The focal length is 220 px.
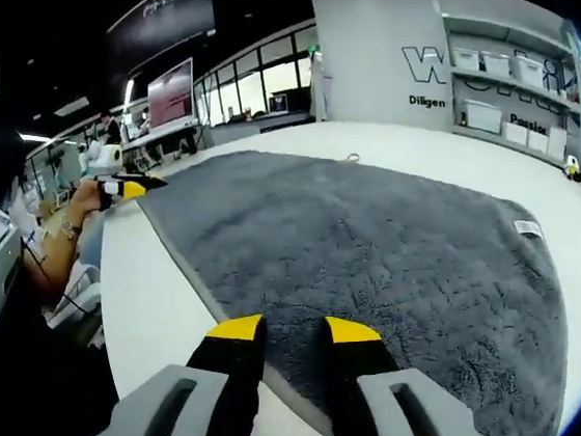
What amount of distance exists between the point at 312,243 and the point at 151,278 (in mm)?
157

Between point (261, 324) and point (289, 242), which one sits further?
point (289, 242)

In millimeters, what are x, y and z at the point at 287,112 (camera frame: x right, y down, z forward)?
(-30, -1332, 2556)

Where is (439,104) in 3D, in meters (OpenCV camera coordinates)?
(1.712, -1.305, 1.843)

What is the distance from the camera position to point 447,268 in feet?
0.442

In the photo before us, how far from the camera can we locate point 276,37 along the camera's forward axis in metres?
3.308

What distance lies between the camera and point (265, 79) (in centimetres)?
408.4

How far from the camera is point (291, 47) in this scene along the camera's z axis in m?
3.281

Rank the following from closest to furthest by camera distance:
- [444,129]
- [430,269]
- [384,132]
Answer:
[430,269] < [384,132] < [444,129]

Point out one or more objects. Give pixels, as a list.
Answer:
- small white label [528,228]

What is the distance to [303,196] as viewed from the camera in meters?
0.280

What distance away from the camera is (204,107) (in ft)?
19.363

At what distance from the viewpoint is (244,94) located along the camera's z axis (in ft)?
15.407

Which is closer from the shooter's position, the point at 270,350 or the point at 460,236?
the point at 270,350

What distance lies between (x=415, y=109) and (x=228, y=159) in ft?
8.353

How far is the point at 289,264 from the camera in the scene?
172 mm

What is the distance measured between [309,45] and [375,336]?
433.0 centimetres

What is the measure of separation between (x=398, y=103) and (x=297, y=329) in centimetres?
286.0
